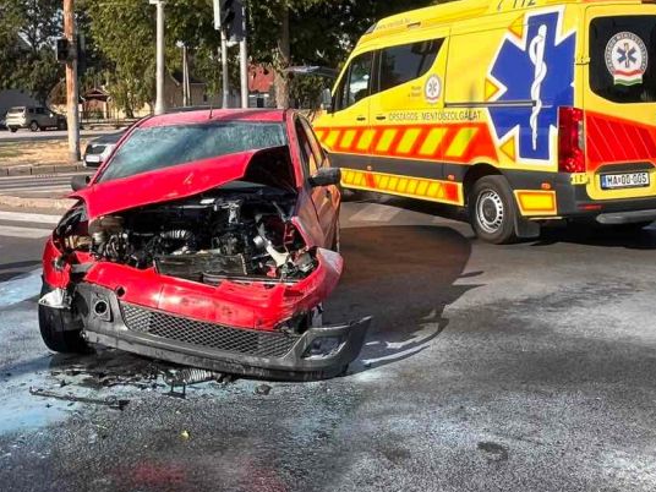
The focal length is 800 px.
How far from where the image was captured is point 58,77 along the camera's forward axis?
166 feet

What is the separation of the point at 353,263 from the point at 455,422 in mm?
3986

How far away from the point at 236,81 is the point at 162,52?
2521 centimetres

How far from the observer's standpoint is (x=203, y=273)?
4.65 meters

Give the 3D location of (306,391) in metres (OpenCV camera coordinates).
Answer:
(-0.13, 0.83, 4.71)

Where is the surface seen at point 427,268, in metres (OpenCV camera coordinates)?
(0.95, 0.21, 7.92)

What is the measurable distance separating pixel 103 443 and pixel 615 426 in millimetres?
2551

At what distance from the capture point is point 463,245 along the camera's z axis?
29.9ft

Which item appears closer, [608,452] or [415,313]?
[608,452]

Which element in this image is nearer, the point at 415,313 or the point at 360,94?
the point at 415,313

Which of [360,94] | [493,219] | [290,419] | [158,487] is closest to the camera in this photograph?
[158,487]

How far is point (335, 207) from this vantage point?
6795 millimetres

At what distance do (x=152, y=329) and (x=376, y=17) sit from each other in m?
21.8

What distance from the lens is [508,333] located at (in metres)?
5.84

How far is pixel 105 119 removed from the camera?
62.0 meters

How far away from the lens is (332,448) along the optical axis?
3.92m

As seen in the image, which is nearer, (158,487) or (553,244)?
(158,487)

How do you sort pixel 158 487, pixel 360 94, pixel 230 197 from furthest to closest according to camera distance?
1. pixel 360 94
2. pixel 230 197
3. pixel 158 487

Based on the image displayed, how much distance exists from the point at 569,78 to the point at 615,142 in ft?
2.50

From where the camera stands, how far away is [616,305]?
6.66m

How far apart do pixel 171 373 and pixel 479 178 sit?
5.27 metres

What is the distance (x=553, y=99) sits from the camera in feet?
26.0

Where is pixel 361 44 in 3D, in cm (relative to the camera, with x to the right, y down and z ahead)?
(47, -286, 1121)
